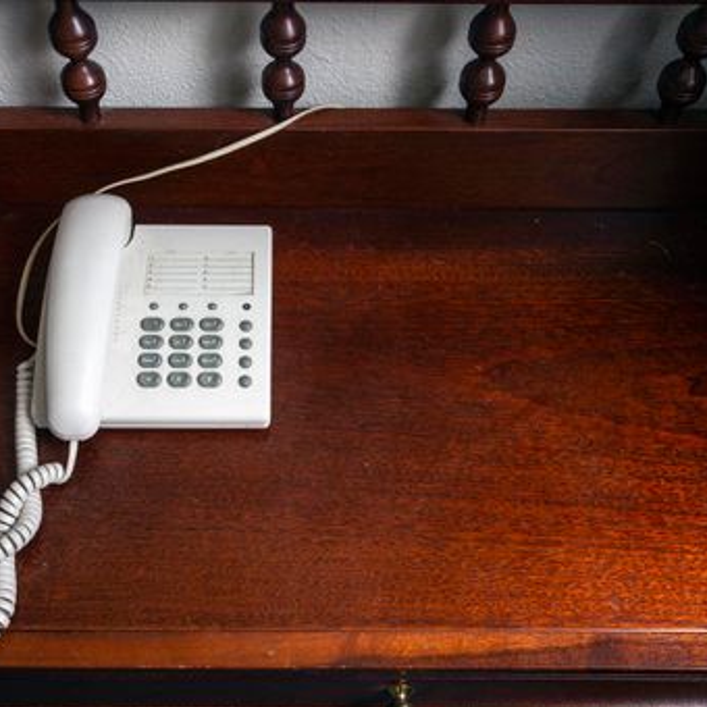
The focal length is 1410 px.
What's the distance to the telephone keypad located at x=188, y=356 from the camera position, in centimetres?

About 113.4 cm

